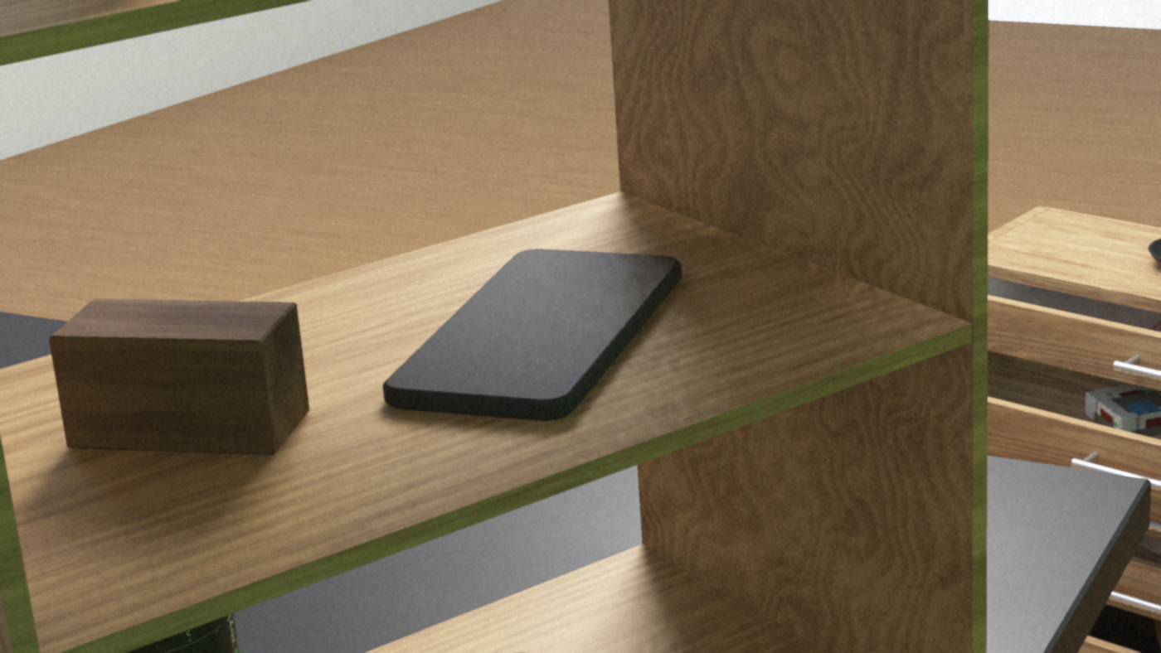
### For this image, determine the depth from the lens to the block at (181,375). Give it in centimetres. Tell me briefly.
Roughly 75.8cm.

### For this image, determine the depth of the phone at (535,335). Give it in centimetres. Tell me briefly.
Roughly 83.0cm.

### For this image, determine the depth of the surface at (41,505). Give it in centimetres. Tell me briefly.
Roughly 73.8cm.

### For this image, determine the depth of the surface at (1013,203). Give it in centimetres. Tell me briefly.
Roughly 404.9cm.

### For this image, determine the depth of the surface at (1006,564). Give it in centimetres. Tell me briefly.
Roughly 105.0cm.

